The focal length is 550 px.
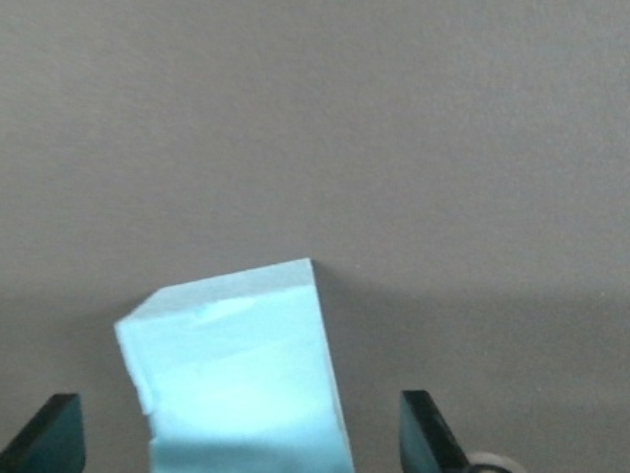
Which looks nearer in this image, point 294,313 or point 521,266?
point 294,313

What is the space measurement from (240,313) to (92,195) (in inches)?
3.64

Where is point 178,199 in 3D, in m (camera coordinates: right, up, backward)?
(-0.054, 0.015, -0.213)

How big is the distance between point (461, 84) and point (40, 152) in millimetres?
167

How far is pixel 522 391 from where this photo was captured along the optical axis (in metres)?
0.228

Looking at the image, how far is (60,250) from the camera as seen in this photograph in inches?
8.37

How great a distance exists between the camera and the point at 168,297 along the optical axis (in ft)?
0.629

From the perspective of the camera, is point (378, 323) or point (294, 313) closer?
point (294, 313)

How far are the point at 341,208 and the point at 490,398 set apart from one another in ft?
0.320

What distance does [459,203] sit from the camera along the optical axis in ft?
0.721

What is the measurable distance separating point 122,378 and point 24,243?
0.067m

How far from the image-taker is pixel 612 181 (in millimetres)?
223

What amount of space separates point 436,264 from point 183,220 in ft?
0.332

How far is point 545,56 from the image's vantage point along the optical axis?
0.217 m

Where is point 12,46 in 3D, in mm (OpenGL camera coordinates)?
(-119, 74, -204)

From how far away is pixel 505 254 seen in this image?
223 mm

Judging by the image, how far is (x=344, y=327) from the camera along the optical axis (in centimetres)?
22.1

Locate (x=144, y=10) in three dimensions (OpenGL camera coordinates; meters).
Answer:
(-0.066, 0.088, -0.206)

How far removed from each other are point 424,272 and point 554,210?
0.184 ft

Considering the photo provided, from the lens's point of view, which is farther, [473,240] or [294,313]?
[473,240]

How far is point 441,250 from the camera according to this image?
22.1 centimetres
